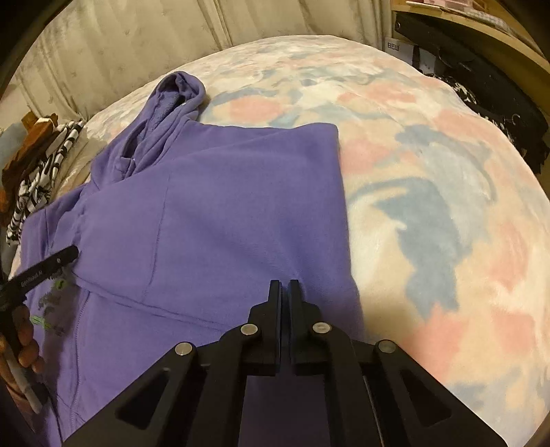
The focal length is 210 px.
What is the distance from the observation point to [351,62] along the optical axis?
0.461m

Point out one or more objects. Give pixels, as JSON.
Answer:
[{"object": "hoodie", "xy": [223, 213]}, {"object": "dark bag", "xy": [481, 79]}]

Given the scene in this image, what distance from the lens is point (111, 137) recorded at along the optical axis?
44.8 centimetres
